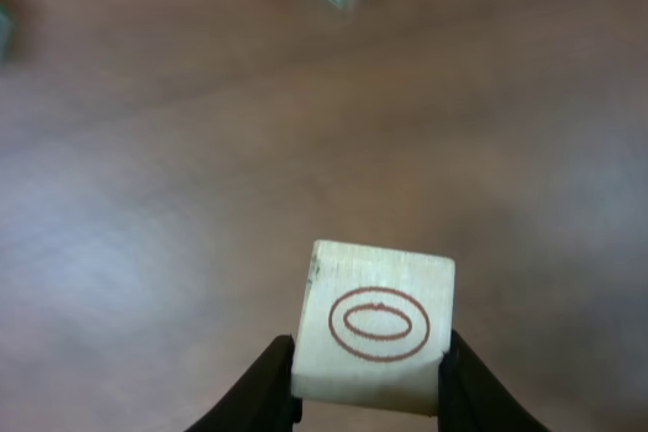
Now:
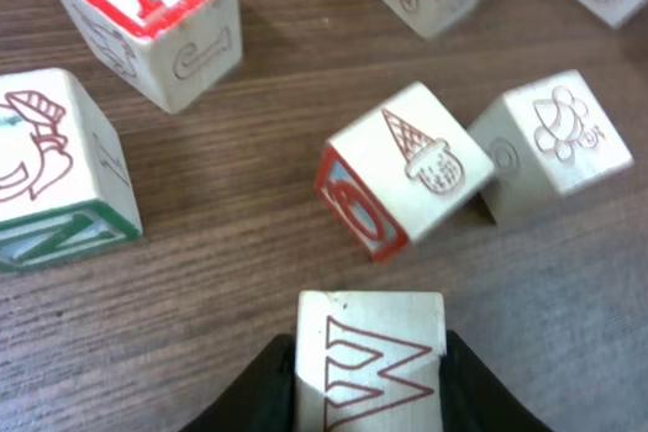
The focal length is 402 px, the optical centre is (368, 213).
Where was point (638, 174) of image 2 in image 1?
out of view
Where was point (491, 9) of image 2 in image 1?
out of view
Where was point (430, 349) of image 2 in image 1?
moved
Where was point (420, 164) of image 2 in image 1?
out of view
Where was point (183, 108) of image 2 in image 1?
out of view
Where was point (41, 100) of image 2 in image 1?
out of view
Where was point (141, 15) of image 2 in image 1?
out of view
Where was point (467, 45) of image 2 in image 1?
out of view
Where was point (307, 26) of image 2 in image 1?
out of view
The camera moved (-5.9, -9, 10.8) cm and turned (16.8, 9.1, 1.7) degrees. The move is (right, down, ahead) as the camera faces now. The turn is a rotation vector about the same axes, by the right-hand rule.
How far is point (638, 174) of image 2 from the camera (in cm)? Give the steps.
Same point in image 1: out of view, so can't triangulate
Depth by eye ≈ 15.8 cm
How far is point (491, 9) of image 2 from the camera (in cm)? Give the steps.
Same point in image 1: out of view, so can't triangulate
Depth by eye ≈ 16.8 cm
